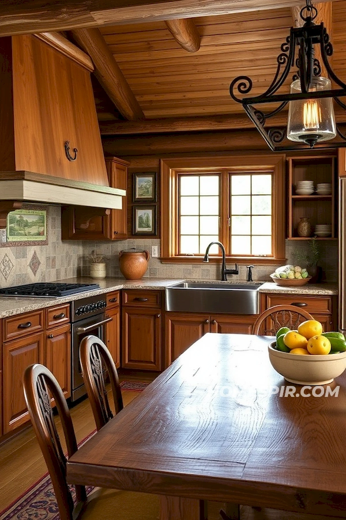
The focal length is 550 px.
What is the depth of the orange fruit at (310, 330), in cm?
216.0
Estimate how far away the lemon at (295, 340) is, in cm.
213.5
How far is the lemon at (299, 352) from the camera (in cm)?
211.9
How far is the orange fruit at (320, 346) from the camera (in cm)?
208.0
